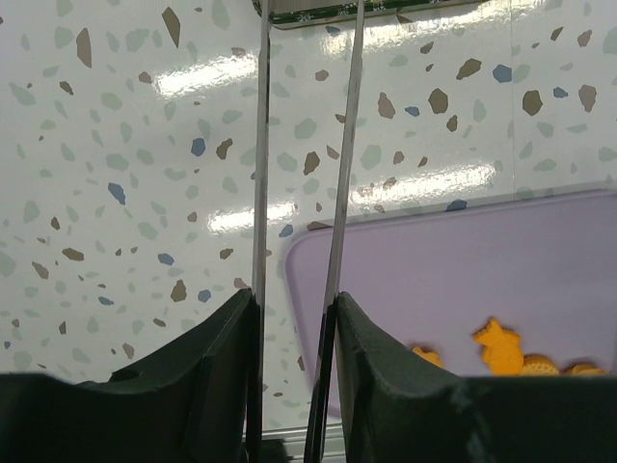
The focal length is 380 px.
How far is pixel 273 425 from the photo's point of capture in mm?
431

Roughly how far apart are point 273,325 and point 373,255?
12.5 centimetres

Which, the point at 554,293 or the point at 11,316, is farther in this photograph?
the point at 11,316

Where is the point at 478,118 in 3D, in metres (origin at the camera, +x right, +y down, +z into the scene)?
(0.129, -0.091, 0.293)

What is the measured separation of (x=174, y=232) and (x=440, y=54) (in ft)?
0.883

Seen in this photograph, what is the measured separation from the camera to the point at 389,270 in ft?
1.131

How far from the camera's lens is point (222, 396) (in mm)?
87

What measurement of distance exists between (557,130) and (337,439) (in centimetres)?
38.4

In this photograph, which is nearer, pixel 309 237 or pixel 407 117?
pixel 407 117

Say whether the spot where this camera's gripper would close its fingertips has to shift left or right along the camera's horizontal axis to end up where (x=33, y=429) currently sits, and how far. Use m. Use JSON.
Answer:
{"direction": "left", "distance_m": 0.017}

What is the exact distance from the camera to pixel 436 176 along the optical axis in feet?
1.025

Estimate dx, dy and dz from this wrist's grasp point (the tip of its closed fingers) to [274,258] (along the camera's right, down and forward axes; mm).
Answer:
(-29, -2, 202)

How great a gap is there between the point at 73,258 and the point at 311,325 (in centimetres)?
24.2

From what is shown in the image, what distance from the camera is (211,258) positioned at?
0.354m

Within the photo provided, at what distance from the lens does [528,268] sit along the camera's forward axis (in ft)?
1.101

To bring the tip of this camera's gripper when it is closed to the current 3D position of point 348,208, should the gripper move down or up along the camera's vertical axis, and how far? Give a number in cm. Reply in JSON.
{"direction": "up", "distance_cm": 4.7}

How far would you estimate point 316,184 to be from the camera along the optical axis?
32.2 cm

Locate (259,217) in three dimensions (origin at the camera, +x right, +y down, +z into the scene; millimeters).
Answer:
(-48, -15, 331)

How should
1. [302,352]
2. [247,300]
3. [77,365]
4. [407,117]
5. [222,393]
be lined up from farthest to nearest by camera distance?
[77,365] → [302,352] → [407,117] → [247,300] → [222,393]

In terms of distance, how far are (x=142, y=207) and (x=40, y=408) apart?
335 mm

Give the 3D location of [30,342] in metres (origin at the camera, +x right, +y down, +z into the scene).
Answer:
(-0.312, 0.119, 0.408)

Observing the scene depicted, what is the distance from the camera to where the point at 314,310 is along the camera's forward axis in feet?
1.198

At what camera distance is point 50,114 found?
312 mm

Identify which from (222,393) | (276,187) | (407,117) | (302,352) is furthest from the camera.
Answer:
(302,352)

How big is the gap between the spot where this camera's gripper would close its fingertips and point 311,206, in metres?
0.187

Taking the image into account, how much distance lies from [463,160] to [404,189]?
0.171 feet

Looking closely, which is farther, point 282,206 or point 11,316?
point 11,316
